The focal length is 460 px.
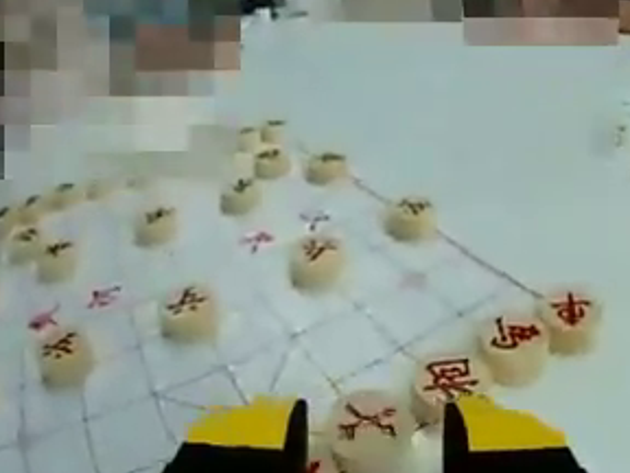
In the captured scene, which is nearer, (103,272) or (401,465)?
(401,465)

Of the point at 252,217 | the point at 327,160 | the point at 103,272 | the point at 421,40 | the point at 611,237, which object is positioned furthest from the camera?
the point at 421,40

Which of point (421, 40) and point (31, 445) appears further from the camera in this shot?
point (421, 40)

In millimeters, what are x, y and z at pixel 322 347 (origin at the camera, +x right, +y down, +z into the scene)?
(2, 43, 176)

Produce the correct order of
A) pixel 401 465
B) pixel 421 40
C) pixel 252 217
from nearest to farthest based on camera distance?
pixel 401 465 < pixel 252 217 < pixel 421 40

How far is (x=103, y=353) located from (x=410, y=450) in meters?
0.13

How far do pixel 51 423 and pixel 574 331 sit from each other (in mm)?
200

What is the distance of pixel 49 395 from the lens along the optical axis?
0.16 meters

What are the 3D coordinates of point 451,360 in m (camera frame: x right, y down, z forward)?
(0.044, 0.042, 0.146)

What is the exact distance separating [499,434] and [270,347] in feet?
0.35

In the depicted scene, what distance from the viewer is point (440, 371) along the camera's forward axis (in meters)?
0.14

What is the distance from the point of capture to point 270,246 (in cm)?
24.1

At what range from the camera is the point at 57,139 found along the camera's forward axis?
1.572ft

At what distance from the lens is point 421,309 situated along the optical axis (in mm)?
185

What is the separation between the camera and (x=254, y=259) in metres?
0.23

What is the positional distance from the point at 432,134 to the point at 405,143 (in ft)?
0.09

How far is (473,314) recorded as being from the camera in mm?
178

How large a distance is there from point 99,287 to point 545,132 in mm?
335

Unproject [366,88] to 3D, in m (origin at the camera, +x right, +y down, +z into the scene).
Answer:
(0.054, -0.160, 0.481)

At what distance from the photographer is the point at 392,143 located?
34.1 cm

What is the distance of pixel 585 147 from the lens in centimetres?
29.7

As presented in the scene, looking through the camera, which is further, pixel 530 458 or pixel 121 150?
pixel 121 150

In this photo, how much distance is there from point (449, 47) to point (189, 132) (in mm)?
460
